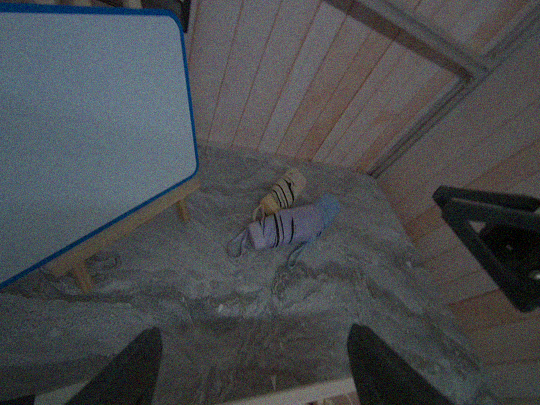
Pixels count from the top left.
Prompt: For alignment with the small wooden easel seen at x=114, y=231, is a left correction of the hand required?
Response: Yes

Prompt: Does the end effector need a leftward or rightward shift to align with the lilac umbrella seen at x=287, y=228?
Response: right

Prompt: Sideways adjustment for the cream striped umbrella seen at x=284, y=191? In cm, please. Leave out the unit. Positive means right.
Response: +6.7

